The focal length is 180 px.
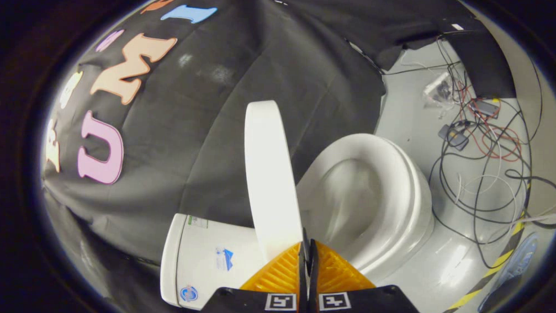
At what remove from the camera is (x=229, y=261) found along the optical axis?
1.286 feet

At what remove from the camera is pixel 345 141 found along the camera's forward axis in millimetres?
379

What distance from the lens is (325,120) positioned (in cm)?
80.2

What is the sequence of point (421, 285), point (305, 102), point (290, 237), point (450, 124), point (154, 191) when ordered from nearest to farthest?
point (290, 237), point (421, 285), point (450, 124), point (154, 191), point (305, 102)

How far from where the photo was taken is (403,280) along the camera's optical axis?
0.325m

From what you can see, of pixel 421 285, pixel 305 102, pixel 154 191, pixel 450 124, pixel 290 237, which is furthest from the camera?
pixel 305 102

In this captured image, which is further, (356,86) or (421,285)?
(356,86)

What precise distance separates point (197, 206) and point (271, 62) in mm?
774

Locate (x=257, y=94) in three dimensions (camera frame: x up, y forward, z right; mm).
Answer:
(297, 721, -96)

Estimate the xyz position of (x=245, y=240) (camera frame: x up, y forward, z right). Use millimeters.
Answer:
(-282, 485, -107)

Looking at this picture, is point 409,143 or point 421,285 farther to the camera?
point 409,143

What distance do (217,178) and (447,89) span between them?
110.0 cm

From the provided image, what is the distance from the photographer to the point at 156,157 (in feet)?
2.002

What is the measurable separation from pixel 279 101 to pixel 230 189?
461 millimetres

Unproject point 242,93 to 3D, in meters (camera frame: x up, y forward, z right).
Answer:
(0.299, 0.703, -0.154)

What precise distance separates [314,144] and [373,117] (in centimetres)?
38.4

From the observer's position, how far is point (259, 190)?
0.137m

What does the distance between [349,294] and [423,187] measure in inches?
10.22

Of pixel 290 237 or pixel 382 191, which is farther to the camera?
pixel 382 191

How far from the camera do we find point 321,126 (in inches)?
31.50

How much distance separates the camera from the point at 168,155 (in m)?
0.628

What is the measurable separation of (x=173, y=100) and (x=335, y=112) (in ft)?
2.359

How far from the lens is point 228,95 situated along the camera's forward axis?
27.05 inches
